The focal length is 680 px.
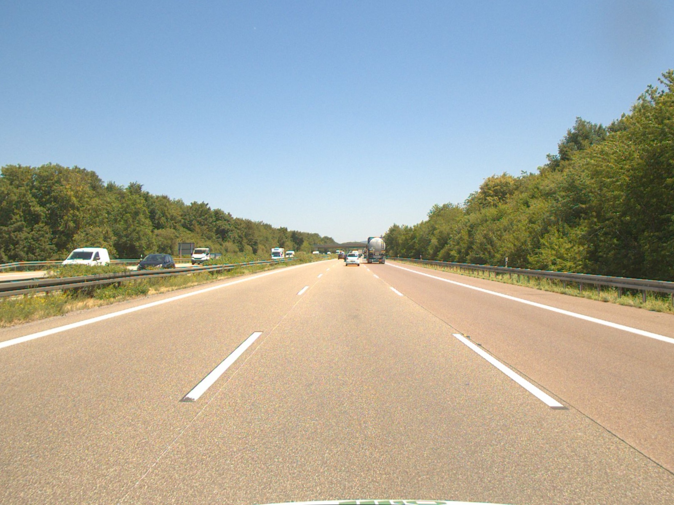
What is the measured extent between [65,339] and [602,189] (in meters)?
32.5

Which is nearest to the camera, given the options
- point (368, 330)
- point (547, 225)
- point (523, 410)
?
point (523, 410)

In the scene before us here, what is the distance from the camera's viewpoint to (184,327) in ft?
45.6

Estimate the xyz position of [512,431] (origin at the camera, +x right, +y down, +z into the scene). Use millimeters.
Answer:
(1514, 1476, 5833)

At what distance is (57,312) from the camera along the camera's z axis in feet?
55.0

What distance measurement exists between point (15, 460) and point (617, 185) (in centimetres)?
3137

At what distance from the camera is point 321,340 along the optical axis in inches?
468

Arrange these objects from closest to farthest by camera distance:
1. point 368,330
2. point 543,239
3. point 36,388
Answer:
1. point 36,388
2. point 368,330
3. point 543,239

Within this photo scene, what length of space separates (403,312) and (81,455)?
13085mm

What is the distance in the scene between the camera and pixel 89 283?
21459mm

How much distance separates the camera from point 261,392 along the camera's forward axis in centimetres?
750

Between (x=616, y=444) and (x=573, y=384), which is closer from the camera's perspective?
(x=616, y=444)

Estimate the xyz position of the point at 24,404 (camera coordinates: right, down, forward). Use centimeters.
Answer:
(-309, 144, 684)

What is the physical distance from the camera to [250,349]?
10664 millimetres

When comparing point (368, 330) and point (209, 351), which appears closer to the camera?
point (209, 351)

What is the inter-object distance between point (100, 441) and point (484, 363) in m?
5.57

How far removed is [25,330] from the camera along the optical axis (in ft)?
43.9

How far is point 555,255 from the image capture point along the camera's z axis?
42.4 meters

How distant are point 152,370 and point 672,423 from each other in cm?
600

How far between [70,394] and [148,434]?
207cm

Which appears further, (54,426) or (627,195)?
(627,195)

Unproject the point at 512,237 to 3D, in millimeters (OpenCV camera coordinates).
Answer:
(15888, -1259, 61004)

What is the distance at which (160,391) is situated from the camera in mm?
7370
